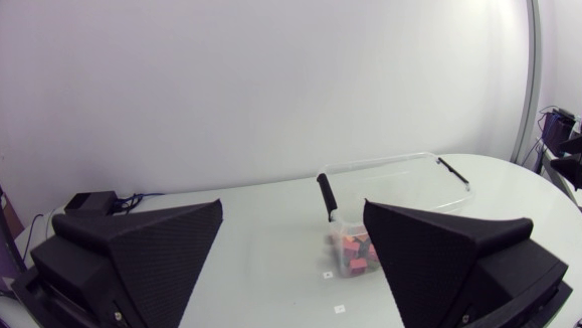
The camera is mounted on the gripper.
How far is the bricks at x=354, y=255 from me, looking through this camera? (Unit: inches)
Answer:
13.9 in
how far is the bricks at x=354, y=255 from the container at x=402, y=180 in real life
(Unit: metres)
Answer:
0.225 m
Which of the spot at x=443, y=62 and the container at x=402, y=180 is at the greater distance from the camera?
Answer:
the spot at x=443, y=62
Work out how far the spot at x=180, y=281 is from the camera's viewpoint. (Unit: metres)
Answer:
0.066 m
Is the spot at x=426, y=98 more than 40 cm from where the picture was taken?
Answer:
yes
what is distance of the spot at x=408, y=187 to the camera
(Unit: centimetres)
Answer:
48.8 cm
